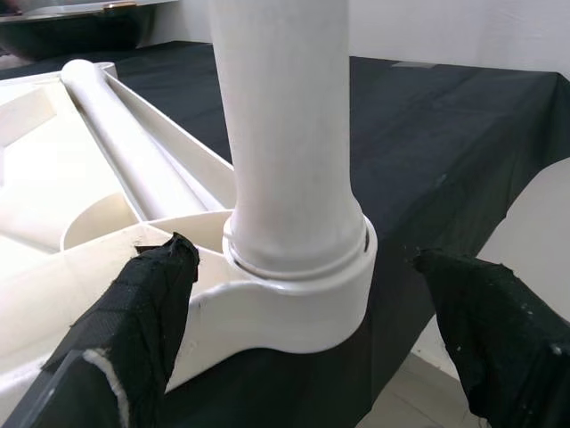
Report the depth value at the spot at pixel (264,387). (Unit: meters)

approx. 0.151 m

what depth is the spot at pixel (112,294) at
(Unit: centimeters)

approx. 7.0 cm

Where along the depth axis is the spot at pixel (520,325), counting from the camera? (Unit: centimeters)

approx. 6.6 cm

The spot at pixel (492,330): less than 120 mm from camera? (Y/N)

Y

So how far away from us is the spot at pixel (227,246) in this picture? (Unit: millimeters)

approx. 136 mm

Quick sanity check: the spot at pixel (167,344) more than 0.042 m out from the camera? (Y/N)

Y

